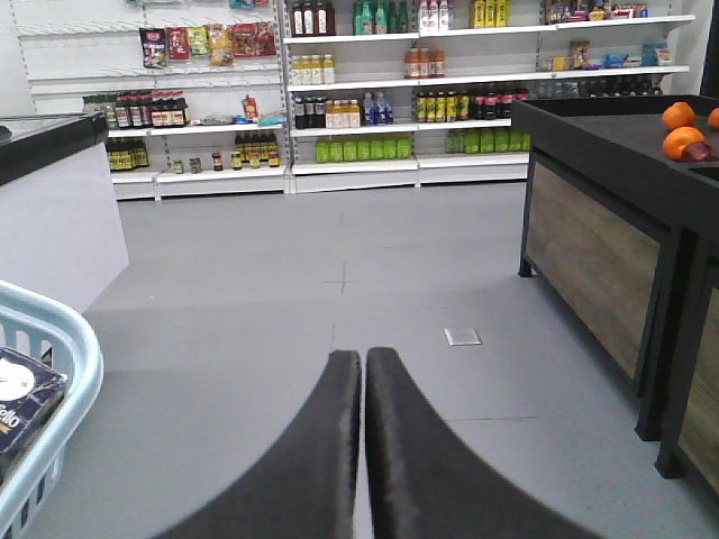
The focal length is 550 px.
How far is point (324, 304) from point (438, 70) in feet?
7.464

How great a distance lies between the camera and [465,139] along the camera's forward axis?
13.228ft

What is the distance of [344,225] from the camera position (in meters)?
3.232

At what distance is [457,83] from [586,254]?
2.533 m

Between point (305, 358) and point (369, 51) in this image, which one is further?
point (369, 51)

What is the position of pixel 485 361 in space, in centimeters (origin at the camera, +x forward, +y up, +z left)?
(183.7, -36.5, -42.7)

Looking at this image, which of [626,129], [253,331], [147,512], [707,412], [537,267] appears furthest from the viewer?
[537,267]

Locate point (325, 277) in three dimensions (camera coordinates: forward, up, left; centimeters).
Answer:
(253.2, -12.5, 14.4)

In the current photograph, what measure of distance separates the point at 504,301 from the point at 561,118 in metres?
0.799

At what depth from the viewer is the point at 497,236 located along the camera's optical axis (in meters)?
2.931

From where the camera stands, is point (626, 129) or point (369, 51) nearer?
point (626, 129)

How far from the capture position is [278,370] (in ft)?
6.055

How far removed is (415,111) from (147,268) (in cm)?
228.7

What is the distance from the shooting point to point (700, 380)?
1.163m

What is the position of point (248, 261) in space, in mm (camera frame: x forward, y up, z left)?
(2766, -52, 538)

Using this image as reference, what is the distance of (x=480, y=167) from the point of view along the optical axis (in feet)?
12.723

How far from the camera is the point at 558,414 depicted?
1.565 meters

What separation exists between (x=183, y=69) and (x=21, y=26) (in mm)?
1097

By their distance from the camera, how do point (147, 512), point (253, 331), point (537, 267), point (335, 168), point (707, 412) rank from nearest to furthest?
point (707, 412) < point (147, 512) < point (253, 331) < point (537, 267) < point (335, 168)

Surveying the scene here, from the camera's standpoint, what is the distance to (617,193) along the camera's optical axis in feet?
4.908

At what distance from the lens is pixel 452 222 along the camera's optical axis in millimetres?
3158

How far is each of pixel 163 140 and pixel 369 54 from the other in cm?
161.7

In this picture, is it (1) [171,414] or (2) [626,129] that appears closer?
(1) [171,414]
